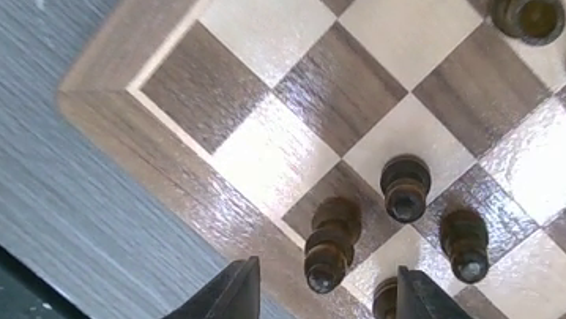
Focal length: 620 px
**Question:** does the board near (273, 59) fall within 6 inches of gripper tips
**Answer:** yes

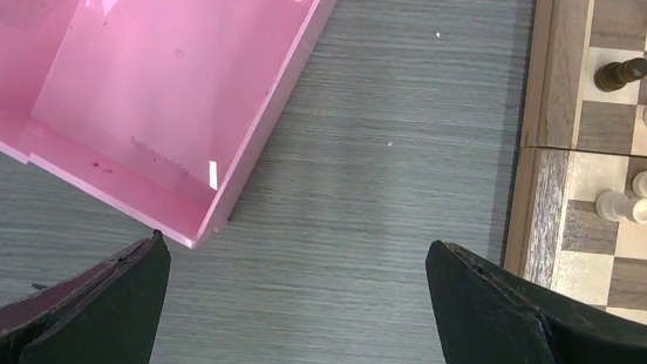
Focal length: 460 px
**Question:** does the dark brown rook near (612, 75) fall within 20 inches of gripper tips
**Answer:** yes

